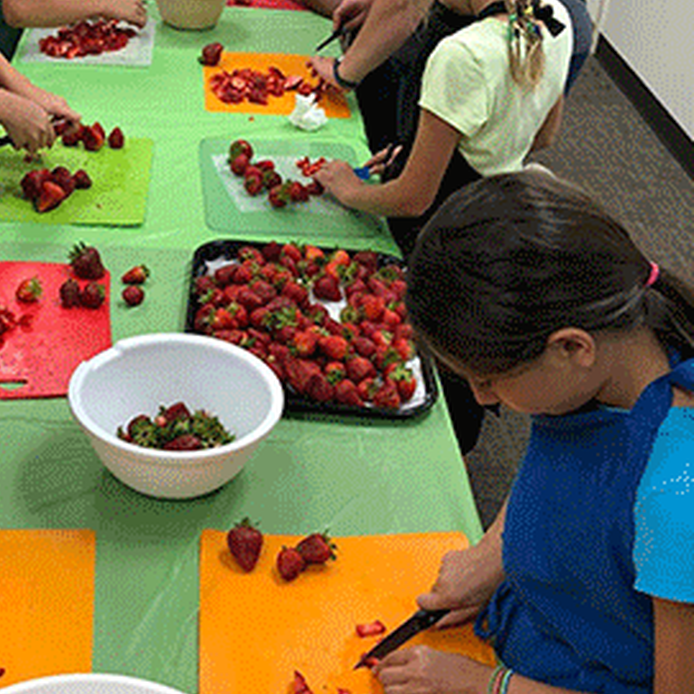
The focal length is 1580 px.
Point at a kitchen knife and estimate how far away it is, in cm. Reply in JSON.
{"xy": [403, 633], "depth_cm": 162.3}
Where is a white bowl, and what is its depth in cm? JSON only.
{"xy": [162, 387], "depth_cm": 189.9}
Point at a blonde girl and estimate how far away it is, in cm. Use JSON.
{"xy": [472, 62], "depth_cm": 221.7}
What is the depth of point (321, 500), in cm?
181.2
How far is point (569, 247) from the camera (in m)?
1.478
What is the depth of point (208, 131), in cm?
268.2
